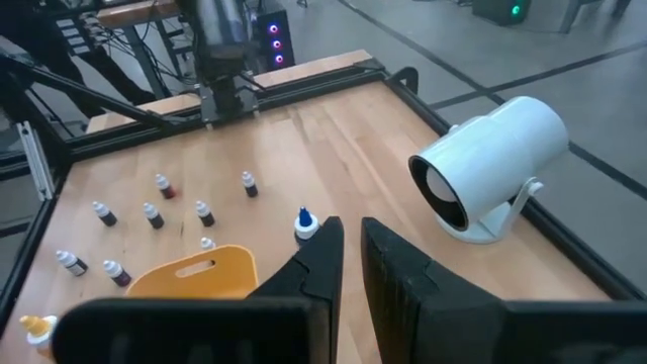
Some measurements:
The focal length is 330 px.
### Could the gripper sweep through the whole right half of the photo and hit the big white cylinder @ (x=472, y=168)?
yes

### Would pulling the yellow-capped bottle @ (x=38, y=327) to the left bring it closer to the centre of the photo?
no

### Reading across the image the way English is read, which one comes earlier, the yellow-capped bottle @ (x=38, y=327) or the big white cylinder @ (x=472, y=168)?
the yellow-capped bottle

